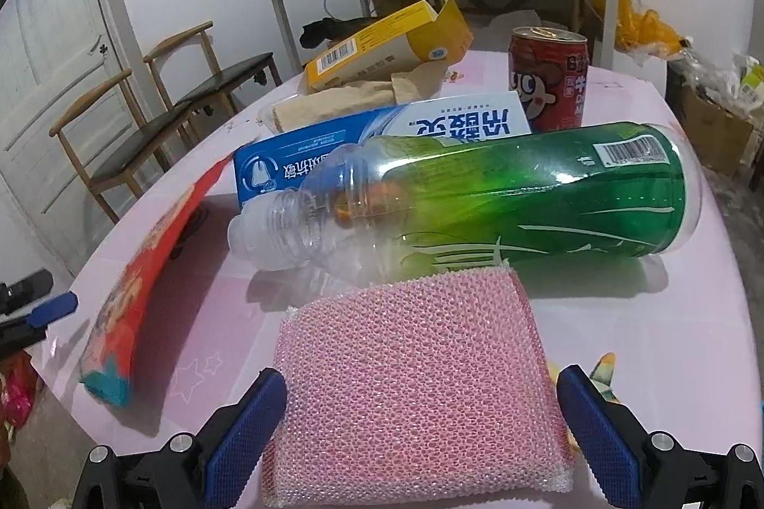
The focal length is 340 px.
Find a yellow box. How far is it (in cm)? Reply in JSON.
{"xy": [415, 35], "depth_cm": 21.9}
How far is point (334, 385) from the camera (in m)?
0.121
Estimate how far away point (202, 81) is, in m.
1.123
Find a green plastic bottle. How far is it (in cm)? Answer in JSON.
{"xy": [388, 208], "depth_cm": 14.3}
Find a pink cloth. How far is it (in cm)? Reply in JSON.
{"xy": [421, 390], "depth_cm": 11.7}
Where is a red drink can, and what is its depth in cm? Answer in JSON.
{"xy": [546, 58], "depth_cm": 20.0}
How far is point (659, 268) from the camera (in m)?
0.179
